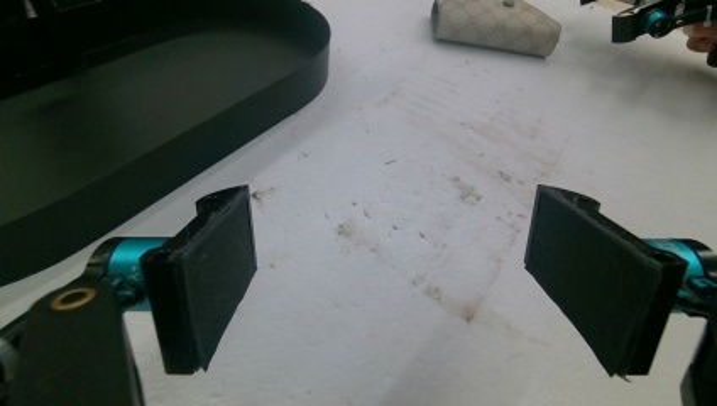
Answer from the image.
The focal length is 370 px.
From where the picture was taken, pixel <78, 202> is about 0.151 m away.
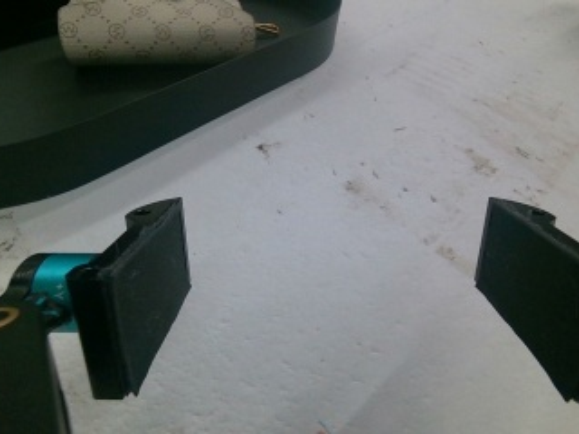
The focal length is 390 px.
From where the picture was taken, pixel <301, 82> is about 0.247 m away.
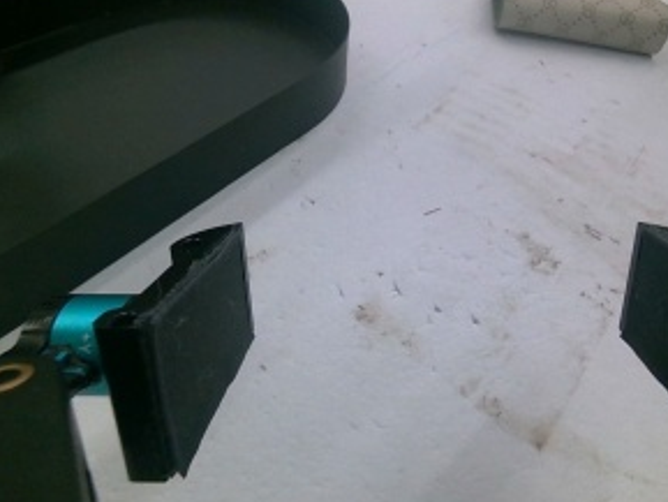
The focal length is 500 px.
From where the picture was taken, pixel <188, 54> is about 0.280 m away.
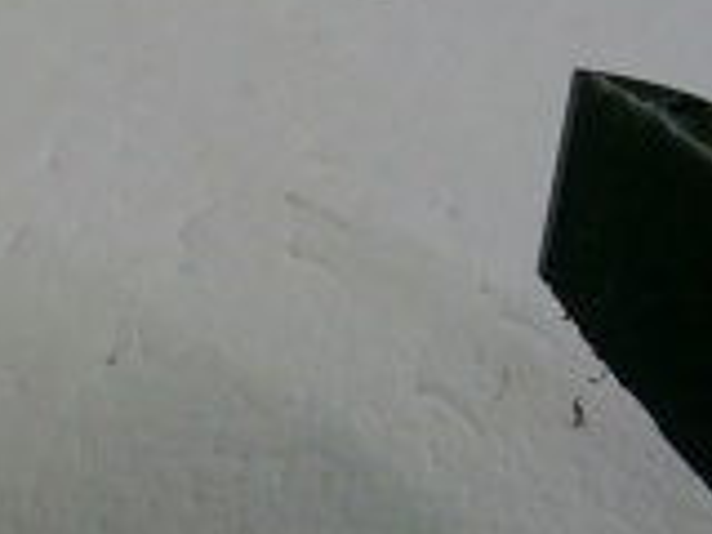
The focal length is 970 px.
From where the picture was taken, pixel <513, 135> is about 0.181 m away.
